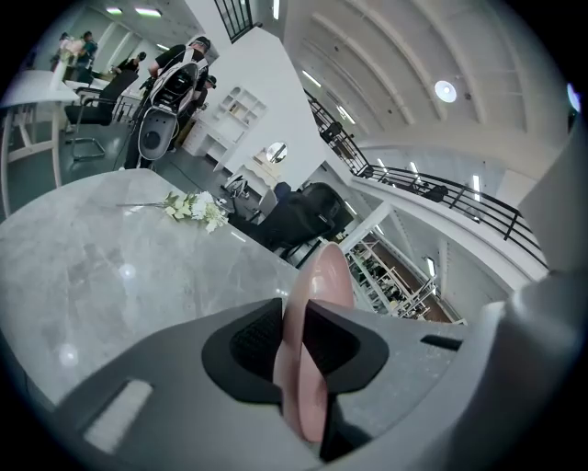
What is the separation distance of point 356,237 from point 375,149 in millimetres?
3802

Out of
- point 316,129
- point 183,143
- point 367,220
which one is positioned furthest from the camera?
point 367,220

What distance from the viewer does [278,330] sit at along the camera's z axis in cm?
9.8

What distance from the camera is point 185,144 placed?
226.9 centimetres

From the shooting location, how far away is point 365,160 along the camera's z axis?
184.95 inches

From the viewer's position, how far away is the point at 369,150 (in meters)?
4.629

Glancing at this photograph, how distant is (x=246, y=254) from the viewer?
51.4 centimetres

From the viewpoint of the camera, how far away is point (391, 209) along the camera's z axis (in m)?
3.206

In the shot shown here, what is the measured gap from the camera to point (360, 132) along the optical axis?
15.192 feet

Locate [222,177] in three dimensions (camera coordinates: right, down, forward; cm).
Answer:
(-154.3, -122.3, 280.1)

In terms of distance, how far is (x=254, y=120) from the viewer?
2570mm

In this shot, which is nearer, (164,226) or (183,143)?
(164,226)

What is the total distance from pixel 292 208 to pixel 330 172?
4897 millimetres

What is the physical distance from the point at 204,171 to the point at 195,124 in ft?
3.668

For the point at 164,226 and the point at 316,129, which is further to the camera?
the point at 316,129

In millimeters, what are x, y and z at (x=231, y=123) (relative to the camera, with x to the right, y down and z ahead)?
(-1364, -2430, 2504)

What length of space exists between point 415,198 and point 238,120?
4363 mm
